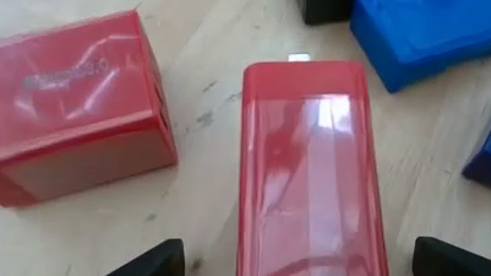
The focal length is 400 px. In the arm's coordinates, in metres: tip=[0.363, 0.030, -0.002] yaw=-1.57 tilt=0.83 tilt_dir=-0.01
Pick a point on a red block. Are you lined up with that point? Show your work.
Red block: pixel (312, 196)
Where the gripper would land if lowered straight down: (297, 251)
Offset right in the image ≈ 0.000 m
Offset up in the image ≈ -0.001 m
Image right, in the arm's axes = (cos(yaw), sin(yaw)) = (cos(-1.57), sin(-1.57)) = (0.001, -1.000)
Image up, in the arm's axes = (-sin(yaw), cos(yaw)) = (1.000, 0.001)
Move = offset right × image right + offset up × image up = 0.000 × (0.001, -1.000) + (-0.001) × (1.000, 0.001) = (-0.001, 0.000) m
Goal = tip + move = (0.363, 0.030) + (-0.001, 0.000) = (0.362, 0.030) m
Distance to move = √((-0.001)² + 0.000²) = 0.001 m
Lined up (within 0.02 m)? 0.001 < 0.02, so yes
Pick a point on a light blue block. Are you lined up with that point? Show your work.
Light blue block: pixel (458, 19)
Where the gripper would land if lowered straight down: (297, 251)
Offset right in the image ≈ 0.056 m
Offset up in the image ≈ 0.075 m
Image right, in the arm's axes = (cos(yaw), sin(yaw)) = (cos(-1.57), sin(-1.57)) = (0.001, -1.000)
Image up, in the arm's axes = (-sin(yaw), cos(yaw)) = (1.000, 0.001)
Move = offset right × image right + offset up × image up = 0.056 × (0.001, -1.000) + 0.075 × (1.000, 0.001) = (0.075, -0.056) m
Goal = tip + move = (0.363, 0.030) + (0.075, -0.056) = (0.438, -0.026) m
Distance to move = √(0.075² + (-0.056)²) = 0.094 m
Lined up (within 0.02 m)? 0.094 ≥ 0.02, so no
